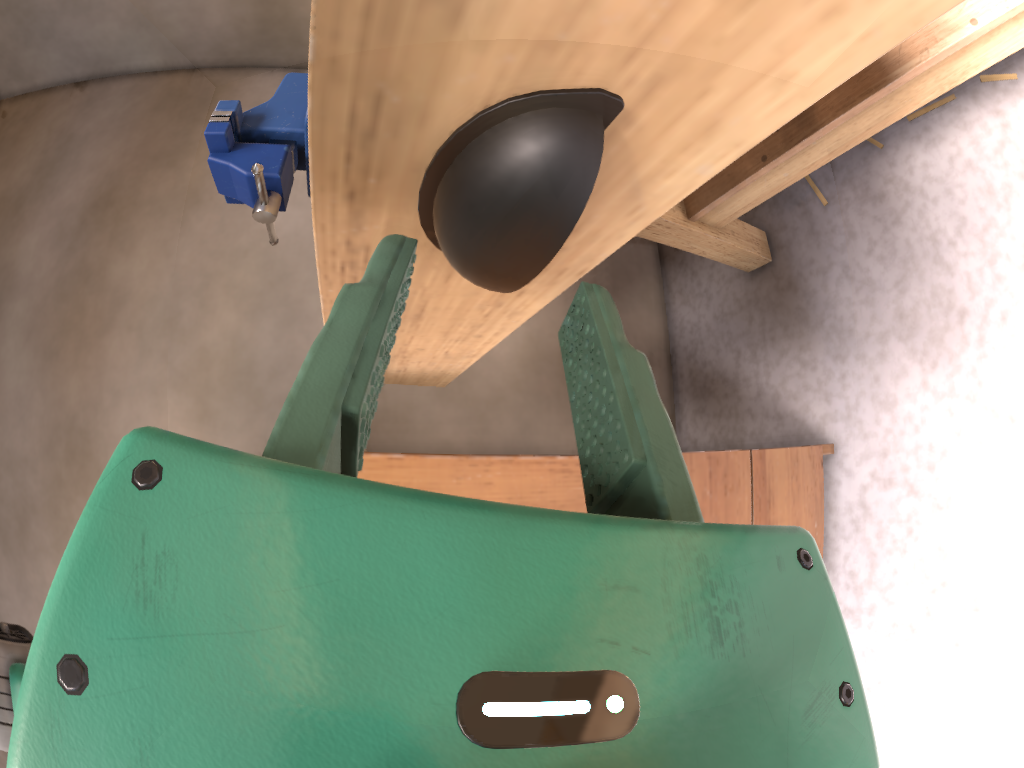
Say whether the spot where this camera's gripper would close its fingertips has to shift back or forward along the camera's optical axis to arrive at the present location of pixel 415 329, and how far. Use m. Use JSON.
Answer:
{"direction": "forward", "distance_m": 0.127}

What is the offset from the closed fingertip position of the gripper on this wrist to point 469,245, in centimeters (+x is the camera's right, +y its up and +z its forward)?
(-0.6, 0.5, -1.7)

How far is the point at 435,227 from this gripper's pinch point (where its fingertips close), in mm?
25

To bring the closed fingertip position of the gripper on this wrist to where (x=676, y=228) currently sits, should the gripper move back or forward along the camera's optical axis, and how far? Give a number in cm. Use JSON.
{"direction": "forward", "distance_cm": 53.4}

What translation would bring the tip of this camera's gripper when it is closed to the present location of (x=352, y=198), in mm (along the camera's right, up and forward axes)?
(-46, 25, -12)

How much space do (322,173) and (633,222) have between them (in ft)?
0.35

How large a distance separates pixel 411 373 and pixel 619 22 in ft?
1.15

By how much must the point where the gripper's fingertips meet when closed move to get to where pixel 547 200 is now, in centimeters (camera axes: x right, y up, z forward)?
(1.5, 0.9, -3.9)

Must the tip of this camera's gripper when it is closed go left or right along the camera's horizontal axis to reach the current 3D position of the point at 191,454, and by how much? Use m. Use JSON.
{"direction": "left", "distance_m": 0.031}

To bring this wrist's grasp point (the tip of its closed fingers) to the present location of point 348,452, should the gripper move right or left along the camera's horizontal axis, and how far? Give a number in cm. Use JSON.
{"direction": "left", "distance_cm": 2.4}

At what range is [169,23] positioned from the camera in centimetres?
55.9

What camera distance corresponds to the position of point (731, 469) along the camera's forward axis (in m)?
0.48

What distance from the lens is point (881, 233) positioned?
51.9cm

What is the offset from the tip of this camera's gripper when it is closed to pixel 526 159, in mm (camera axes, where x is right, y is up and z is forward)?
(10, 18, -45)

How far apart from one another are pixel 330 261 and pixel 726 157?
0.16 m

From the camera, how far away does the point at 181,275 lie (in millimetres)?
676

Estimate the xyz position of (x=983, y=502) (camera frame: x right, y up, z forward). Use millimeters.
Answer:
(658, -165, 339)

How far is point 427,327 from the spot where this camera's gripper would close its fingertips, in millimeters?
132

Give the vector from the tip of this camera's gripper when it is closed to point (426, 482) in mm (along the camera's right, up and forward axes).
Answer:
(-64, -117, 209)

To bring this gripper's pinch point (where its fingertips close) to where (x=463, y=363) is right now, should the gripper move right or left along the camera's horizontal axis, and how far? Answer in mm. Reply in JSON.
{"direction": "left", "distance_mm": 33}
